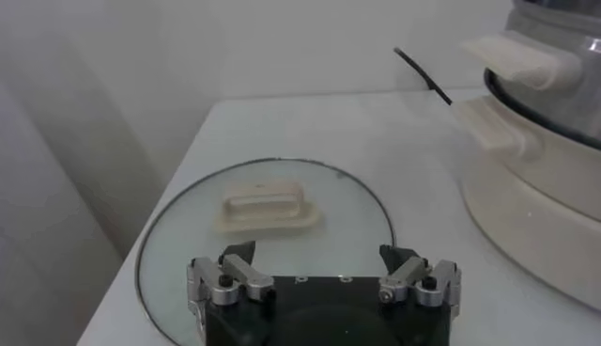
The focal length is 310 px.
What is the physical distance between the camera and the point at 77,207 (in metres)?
0.613

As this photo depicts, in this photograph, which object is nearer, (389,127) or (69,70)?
(389,127)

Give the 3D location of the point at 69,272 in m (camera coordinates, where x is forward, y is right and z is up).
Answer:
(0.588, -0.449, -0.188)

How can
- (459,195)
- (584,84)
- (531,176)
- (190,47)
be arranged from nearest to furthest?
(584,84)
(531,176)
(459,195)
(190,47)

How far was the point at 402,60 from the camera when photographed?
598 millimetres

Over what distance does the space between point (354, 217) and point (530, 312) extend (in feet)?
0.598

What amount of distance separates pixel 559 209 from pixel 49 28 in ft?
2.590

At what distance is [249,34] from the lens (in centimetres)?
56.4

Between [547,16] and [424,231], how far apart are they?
0.222 meters

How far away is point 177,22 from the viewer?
1.804 ft

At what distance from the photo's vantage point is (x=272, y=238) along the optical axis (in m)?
0.343

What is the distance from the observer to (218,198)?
0.396m

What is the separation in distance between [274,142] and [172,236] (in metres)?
0.221

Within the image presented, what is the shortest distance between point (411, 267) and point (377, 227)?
7.43 inches

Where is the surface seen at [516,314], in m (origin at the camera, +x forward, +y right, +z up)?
(0.269, 0.188, -0.123)

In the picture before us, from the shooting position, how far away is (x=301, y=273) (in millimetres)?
307

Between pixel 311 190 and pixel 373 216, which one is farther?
pixel 311 190

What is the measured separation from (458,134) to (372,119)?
0.142m

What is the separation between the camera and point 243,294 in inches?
5.82

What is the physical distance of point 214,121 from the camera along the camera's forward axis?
1.860 ft

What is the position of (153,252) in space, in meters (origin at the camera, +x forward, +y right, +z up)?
(0.333, -0.161, -0.084)

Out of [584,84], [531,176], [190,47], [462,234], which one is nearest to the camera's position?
[584,84]

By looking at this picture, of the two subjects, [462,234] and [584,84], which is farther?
[462,234]
